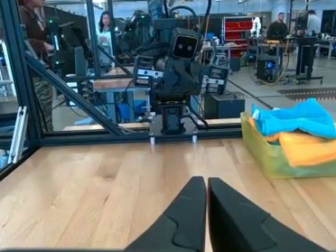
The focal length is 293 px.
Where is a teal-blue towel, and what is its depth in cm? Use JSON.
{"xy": [297, 116], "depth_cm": 59.9}
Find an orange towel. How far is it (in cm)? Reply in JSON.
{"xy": [320, 144], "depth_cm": 54.1}
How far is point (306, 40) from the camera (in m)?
4.320
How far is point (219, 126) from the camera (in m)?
0.799
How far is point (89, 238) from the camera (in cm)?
40.0
